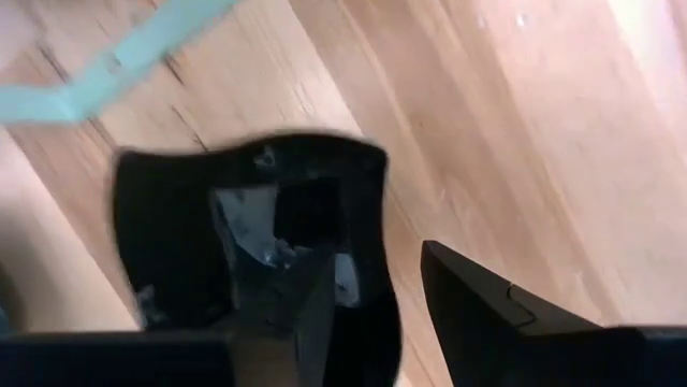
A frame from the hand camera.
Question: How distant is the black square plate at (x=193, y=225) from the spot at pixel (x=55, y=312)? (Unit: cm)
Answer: 10 cm.

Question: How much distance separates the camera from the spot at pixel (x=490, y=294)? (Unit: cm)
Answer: 7 cm.

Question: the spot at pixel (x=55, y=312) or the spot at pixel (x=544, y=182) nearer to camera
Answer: The spot at pixel (x=544, y=182).

